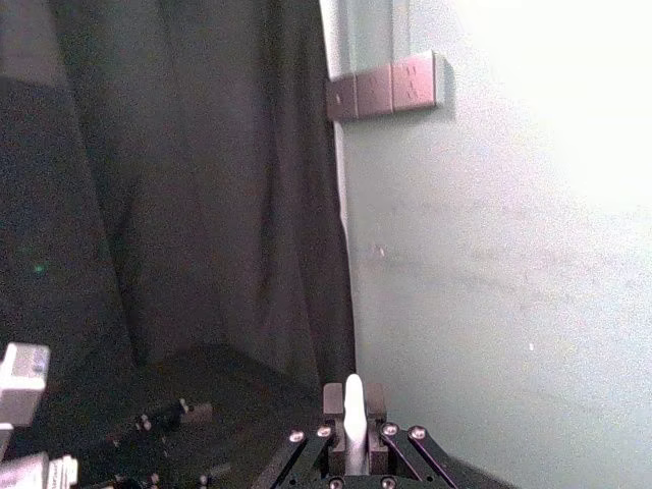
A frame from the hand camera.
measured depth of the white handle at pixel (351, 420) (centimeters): 14
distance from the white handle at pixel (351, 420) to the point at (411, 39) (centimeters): 79
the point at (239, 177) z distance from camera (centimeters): 86
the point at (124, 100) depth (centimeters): 72
